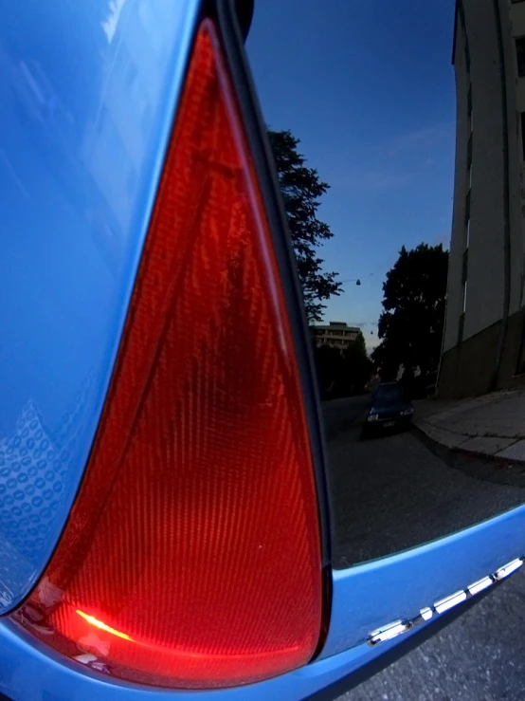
Measured along its longest side, the red tail light lens at (194, 443) is about 47.0 cm.
